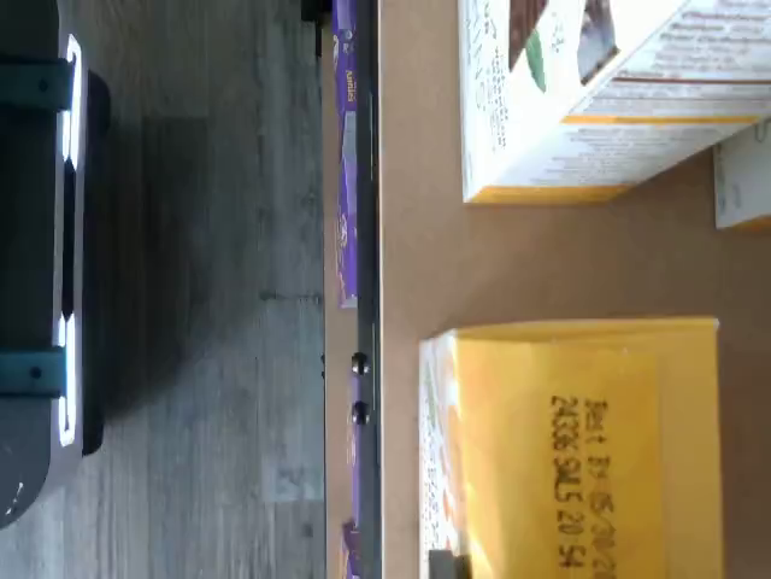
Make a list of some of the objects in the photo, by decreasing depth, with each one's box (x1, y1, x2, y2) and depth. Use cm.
- purple box: [332, 0, 358, 308]; 73.6 cm
- white cardboard box: [459, 0, 771, 203]; 15.1 cm

